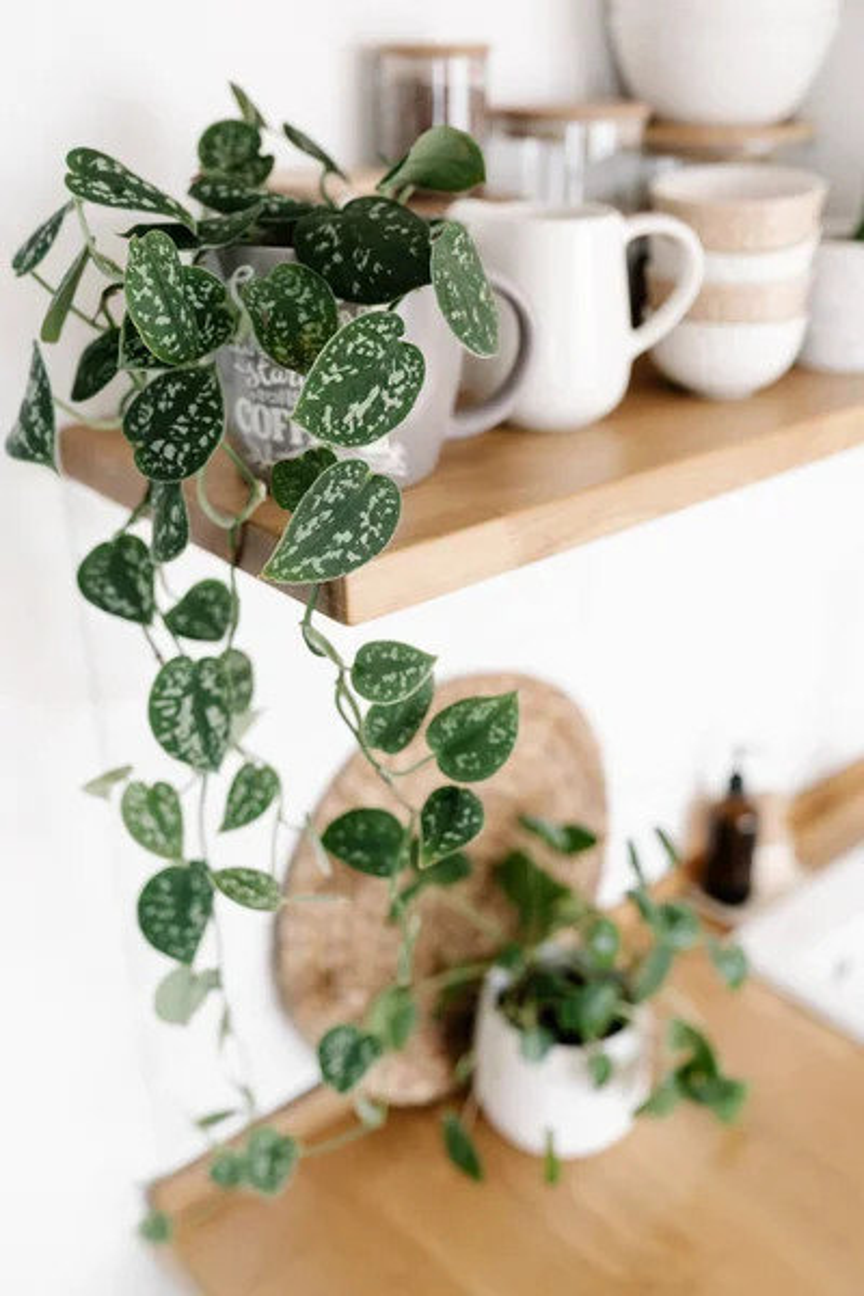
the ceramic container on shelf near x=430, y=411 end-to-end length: 0.130 metres
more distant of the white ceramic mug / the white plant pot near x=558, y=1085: the white plant pot
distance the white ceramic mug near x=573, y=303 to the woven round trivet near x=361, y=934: 0.459 metres
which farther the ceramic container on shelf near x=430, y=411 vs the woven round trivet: the woven round trivet
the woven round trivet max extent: 0.278 metres
